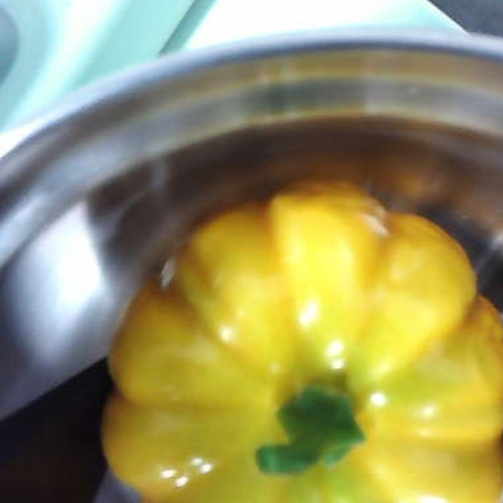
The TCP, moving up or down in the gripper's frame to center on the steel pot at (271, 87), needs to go 6cm up.
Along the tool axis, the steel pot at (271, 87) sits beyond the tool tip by 1cm.
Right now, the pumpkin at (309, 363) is 3cm from the gripper tips.
